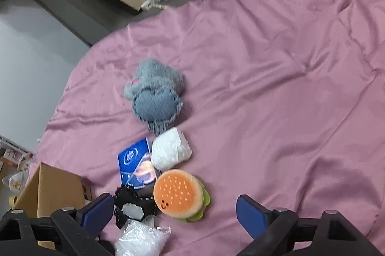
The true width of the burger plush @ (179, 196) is 61 mm.
